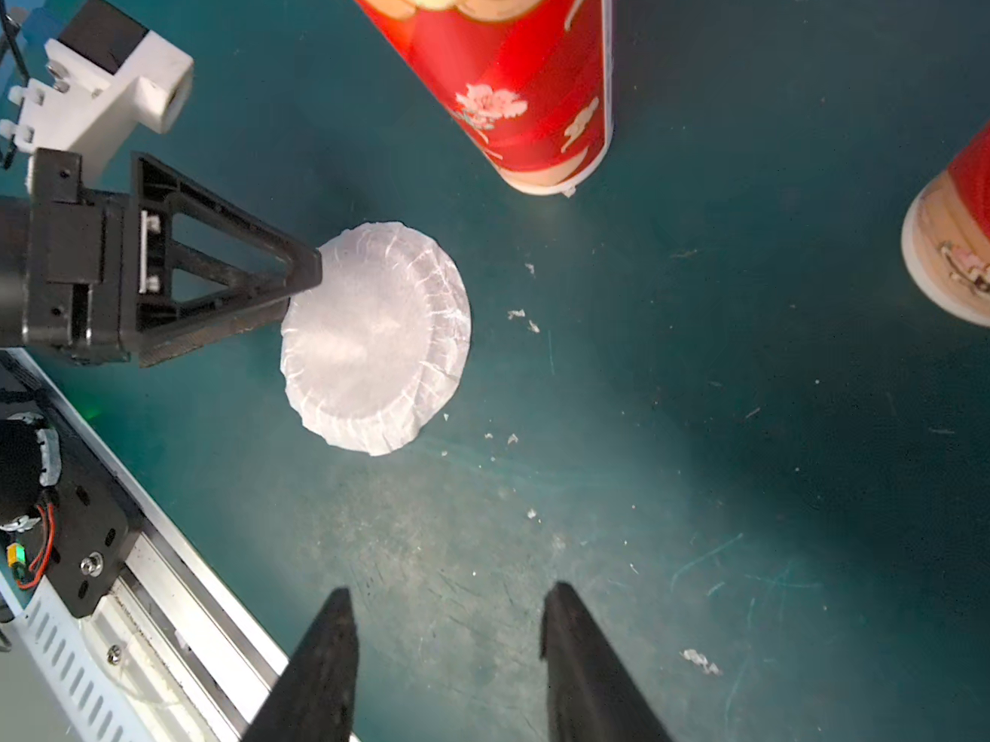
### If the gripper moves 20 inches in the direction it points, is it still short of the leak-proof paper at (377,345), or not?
No

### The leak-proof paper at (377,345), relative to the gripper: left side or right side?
That's left.

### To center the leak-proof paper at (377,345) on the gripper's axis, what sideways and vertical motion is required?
It's 1.4 inches left and 1.4 inches down.

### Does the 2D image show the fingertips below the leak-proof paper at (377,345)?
Yes.

